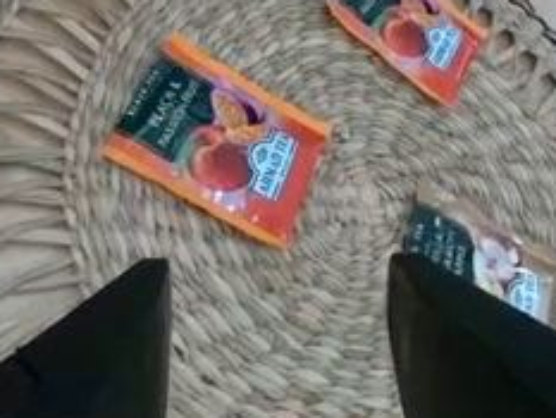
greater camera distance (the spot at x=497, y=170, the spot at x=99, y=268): The spot at x=497, y=170.
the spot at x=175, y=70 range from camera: 29.6 cm.
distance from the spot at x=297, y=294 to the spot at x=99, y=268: 7.4 cm.
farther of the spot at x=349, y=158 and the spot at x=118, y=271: The spot at x=349, y=158.
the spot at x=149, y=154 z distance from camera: 27.5 cm.
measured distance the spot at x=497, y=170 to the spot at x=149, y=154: 16.9 cm.
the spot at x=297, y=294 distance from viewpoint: 28.7 cm.
